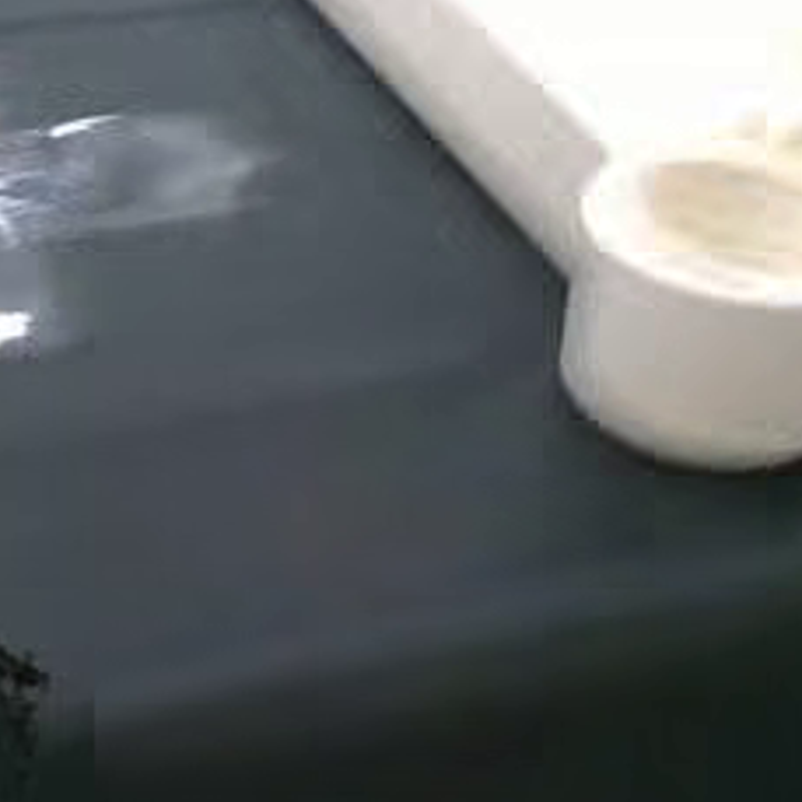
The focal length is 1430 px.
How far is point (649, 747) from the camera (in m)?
0.236
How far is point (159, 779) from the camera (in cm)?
21.4
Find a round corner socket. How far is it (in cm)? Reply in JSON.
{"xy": [733, 278], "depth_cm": 24.9}
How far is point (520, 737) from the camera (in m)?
0.228
